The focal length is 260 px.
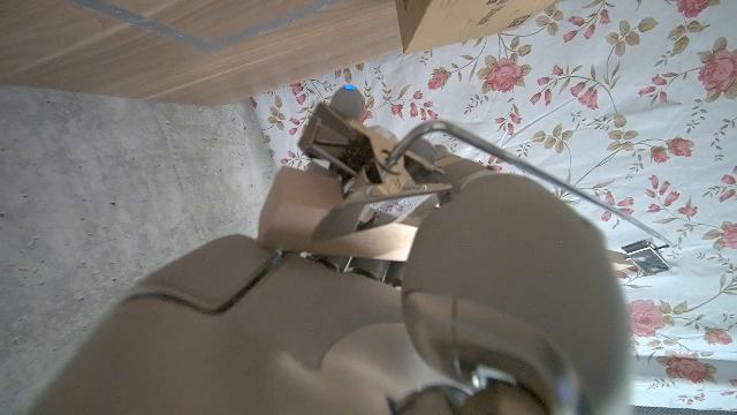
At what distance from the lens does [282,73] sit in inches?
19.05

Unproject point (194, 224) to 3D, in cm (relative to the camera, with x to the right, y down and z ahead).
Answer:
(-36.7, 1.4, 52.4)

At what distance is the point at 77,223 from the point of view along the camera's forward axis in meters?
0.35

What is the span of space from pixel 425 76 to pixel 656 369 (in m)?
0.80

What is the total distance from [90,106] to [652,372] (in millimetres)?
1179

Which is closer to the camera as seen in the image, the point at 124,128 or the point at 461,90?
the point at 124,128

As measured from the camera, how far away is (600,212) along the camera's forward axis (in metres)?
0.53

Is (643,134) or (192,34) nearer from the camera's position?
(192,34)

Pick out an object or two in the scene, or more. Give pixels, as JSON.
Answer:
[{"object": "stick", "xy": [532, 168]}]

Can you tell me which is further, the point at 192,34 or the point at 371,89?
the point at 371,89

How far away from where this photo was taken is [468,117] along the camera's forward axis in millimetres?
539

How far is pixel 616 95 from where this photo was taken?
0.47 metres

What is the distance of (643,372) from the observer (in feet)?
1.92

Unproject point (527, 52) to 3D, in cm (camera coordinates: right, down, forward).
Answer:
(29.2, -28.6, 48.3)

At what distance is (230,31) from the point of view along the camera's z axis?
30.4cm

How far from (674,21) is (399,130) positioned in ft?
1.59

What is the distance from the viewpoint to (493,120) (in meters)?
0.53

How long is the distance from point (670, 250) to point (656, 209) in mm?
87
